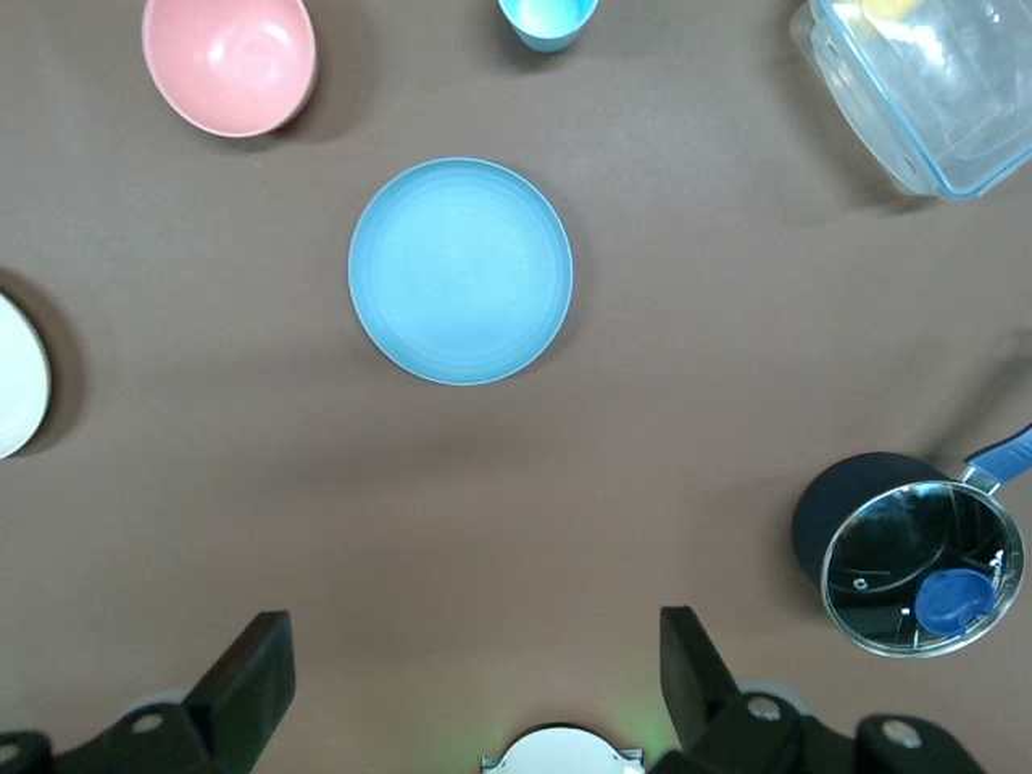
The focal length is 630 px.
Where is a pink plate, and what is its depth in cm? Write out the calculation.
Position in the image: (231, 63)
Edges: (149, 68), (315, 68)
Apparent span = 315 - 149 = 166 px
Actual span: about 13.3 cm
Distance = focal length * actual span / apparent span = 630 * 13.3 / 166 = 50.5 cm
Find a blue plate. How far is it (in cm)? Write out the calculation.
Position in the image: (460, 266)
Edges: (460, 158), (460, 384)
Apparent span = 384 - 158 = 226 px
Actual span: about 20.1 cm
Distance = focal length * actual span / apparent span = 630 * 20.1 / 226 = 56.0 cm
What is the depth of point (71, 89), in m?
0.55
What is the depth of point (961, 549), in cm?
53.1
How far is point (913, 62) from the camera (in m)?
0.48
